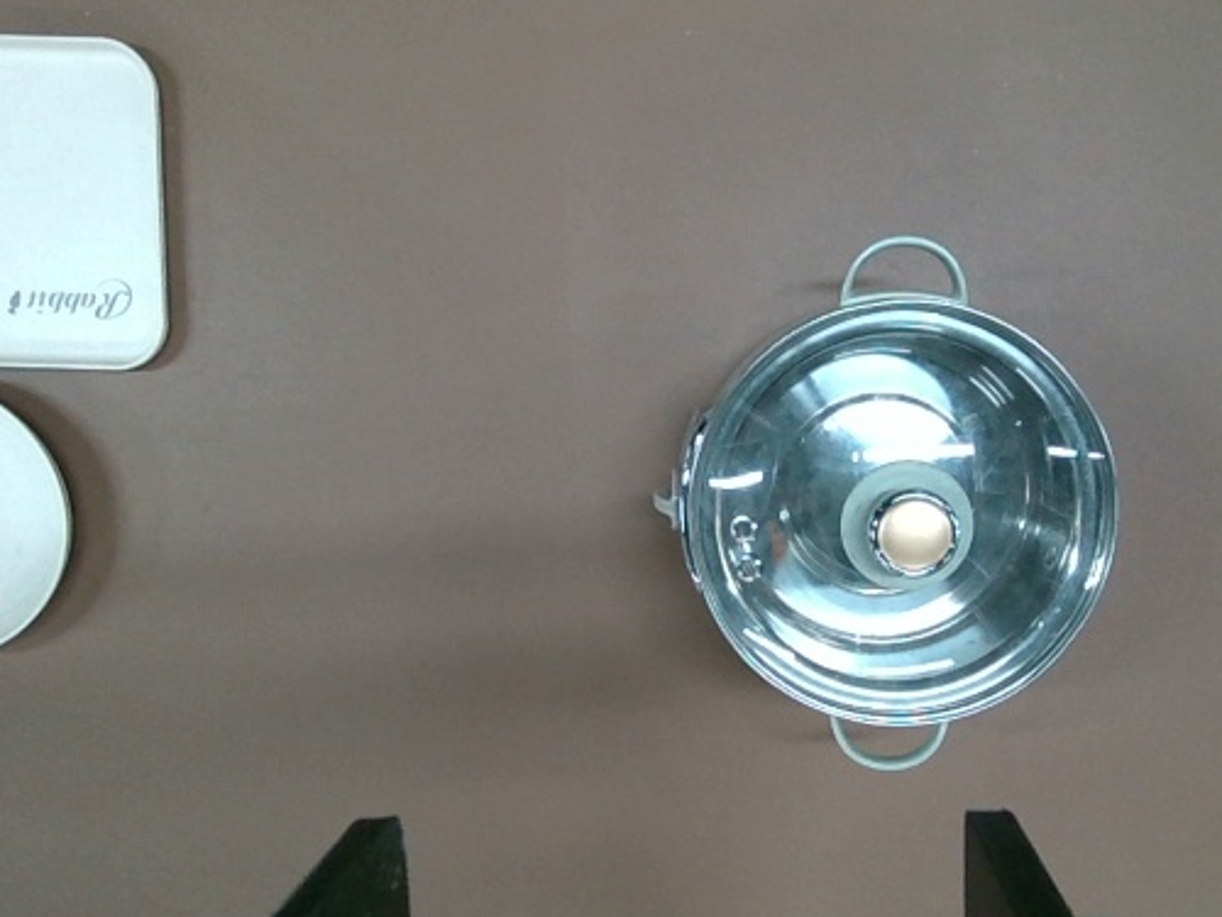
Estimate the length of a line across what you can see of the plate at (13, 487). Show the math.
Actual size: about 15.3 cm
Edges: (15, 416), (15, 634)
Apparent size = 634 - 416 = 218 px
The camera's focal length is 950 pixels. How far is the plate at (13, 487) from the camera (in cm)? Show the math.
Distance from the camera = focal length * actual size / apparent size = 950 * 15.3 / 218 = 66.7 cm
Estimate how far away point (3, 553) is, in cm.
67.0
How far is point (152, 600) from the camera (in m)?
0.679
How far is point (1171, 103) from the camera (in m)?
0.623
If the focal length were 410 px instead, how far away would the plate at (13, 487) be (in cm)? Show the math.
Distance from the camera = focal length * actual size / apparent size = 410 * 15.3 / 218 = 28.8 cm
